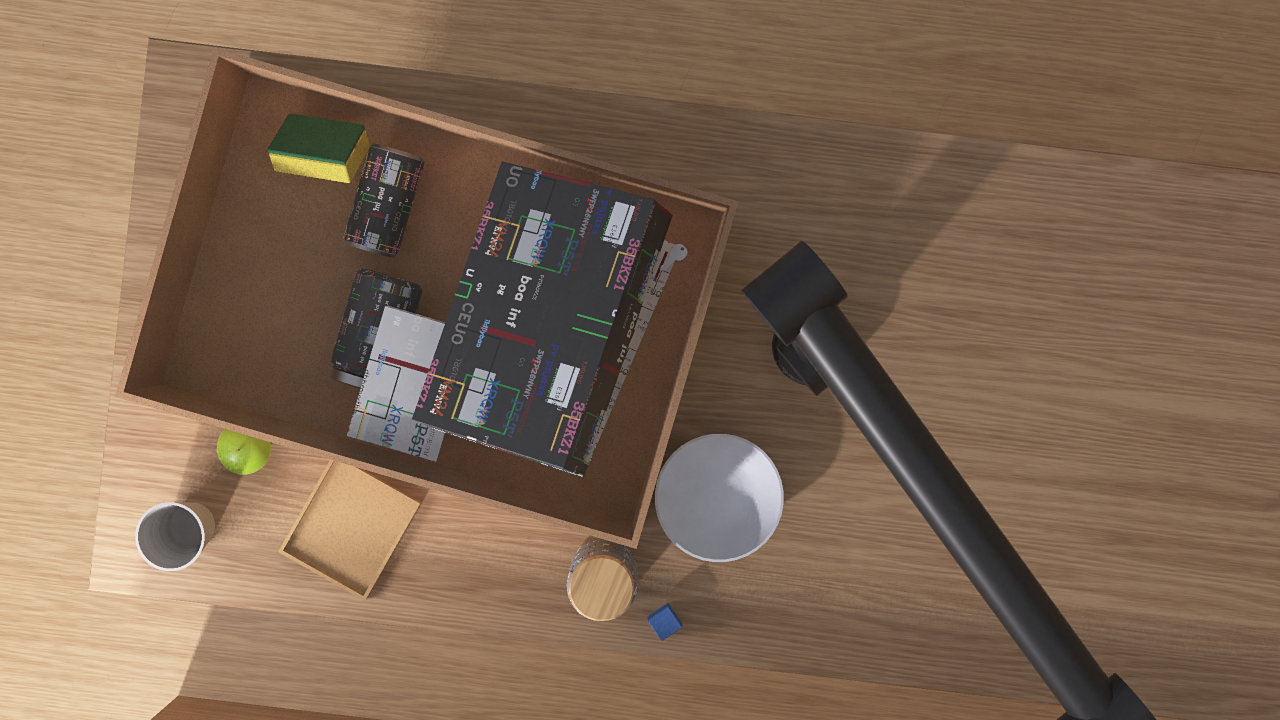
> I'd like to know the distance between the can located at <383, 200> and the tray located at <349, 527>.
Around 0.40 m.
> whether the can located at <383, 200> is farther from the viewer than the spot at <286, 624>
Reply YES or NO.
NO.
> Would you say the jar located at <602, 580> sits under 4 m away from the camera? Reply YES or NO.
YES.
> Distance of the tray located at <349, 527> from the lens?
Around 2.28 m.
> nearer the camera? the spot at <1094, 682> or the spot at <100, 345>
The spot at <1094, 682>.
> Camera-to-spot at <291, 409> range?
Around 2.27 m.
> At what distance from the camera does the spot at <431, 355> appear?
Around 2.13 m.
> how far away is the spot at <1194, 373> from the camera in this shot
Around 2.27 m.
